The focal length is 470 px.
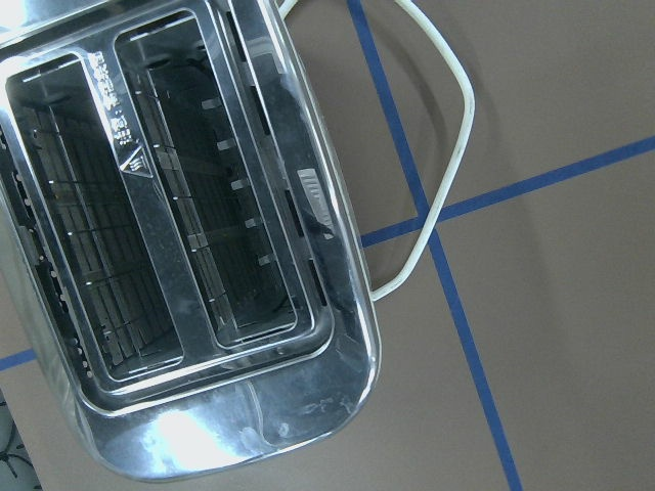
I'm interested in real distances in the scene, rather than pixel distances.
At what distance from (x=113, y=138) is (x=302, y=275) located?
102 mm

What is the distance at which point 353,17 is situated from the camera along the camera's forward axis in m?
0.371

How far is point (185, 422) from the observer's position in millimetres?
216

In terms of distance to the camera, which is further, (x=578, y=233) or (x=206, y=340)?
(x=578, y=233)

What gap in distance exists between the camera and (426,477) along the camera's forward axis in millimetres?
408

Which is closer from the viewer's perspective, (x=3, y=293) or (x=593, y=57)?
(x=593, y=57)

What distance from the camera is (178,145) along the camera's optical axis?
24.9 cm

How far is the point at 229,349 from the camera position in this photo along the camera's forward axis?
21.2 cm

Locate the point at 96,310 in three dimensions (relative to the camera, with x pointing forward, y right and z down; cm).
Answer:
(23.0, -11.2, 3.0)

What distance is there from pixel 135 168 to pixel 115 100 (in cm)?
3.0

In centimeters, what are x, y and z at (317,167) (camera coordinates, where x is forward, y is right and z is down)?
(20.2, -0.4, -3.4)

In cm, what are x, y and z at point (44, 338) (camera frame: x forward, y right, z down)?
(21.8, -13.0, 4.2)

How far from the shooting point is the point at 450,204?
38.1 centimetres

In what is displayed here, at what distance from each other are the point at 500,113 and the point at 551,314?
0.167 meters

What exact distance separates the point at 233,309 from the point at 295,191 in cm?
8.2

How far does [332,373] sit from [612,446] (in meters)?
0.317

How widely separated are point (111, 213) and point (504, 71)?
0.988 ft

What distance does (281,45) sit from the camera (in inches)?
7.83

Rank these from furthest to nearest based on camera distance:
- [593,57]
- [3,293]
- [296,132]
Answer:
[3,293]
[593,57]
[296,132]

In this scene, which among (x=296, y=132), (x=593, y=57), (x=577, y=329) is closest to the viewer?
(x=296, y=132)

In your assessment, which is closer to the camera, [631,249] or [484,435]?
[631,249]

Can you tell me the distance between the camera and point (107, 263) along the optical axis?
249 mm

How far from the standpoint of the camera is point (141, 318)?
26.6 cm
